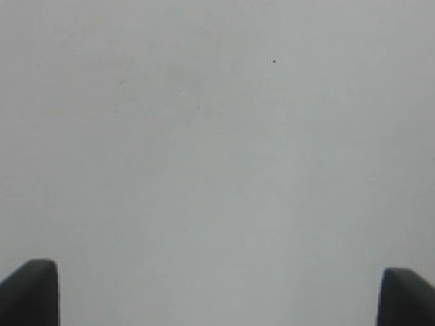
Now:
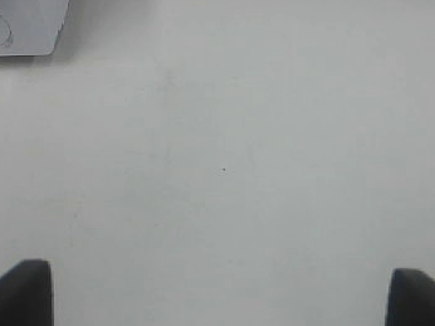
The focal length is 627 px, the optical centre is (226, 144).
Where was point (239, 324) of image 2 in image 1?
[263, 225]
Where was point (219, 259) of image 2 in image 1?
[255, 159]
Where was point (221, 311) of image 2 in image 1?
[249, 210]
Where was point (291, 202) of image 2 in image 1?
[335, 112]
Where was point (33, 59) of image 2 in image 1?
out of view
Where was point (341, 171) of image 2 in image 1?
[392, 89]
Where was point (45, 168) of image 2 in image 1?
[98, 26]
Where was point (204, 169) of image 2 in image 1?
[256, 59]
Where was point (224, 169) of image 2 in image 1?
[276, 63]
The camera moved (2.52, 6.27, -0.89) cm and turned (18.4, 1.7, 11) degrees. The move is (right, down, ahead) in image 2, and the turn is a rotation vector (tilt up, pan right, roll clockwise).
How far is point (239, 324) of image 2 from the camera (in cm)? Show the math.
Match in image 1: (263, 225)
Lens distortion: small
Without the rotation = (263, 225) rotated by (-18.4, -1.7, -11) degrees = (284, 437)
Disparity in y = 437 - 324 = 113 px
Pixels from centre = 437 - 144 = 293 px
Depth = (focal length · move down - pixels from centre · move ahead) / disparity = (627 · 6.27 - 293 · (-0.89)) / 113 = (3931.29 - (-260.77)) / 113 = 4192.06 / 113 = 37.1 cm
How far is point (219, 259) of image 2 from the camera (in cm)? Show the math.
Match in image 1: (255, 159)
Lens distortion: small
Without the rotation = (255, 159) rotated by (-18.4, -1.7, -11) degrees = (260, 363)
Disparity in y = 363 - 259 = 104 px
Pixels from centre = 363 - 144 = 219 px
Depth = (focal length · move down - pixels from centre · move ahead) / disparity = (627 · 6.27 - 219 · (-0.89)) / 104 = (3931.29 - (-194.91)) / 104 = 4126.2 / 104 = 39.7 cm
